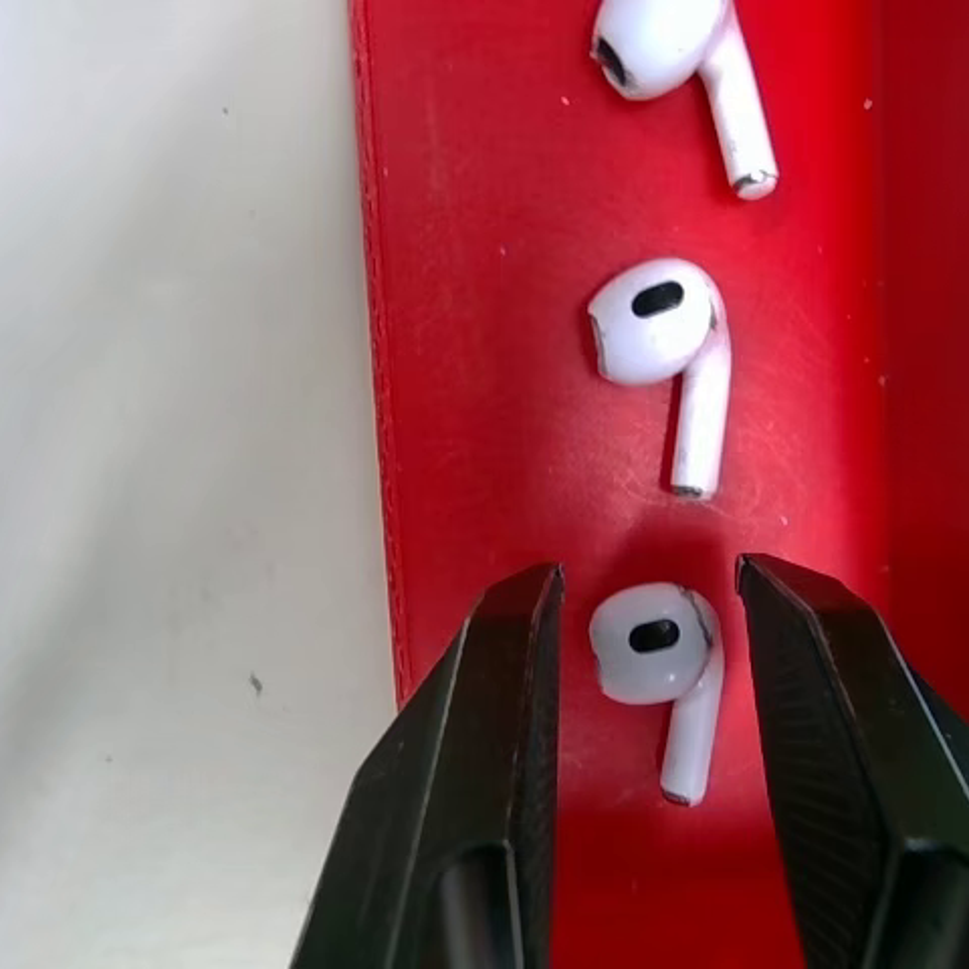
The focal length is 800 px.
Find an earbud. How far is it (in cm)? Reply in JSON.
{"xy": [657, 636], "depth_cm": 10.8}
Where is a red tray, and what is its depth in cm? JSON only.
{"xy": [877, 281], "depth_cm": 11.8}
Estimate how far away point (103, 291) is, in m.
0.110
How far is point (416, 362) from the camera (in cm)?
11.2
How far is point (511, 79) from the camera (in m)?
0.109
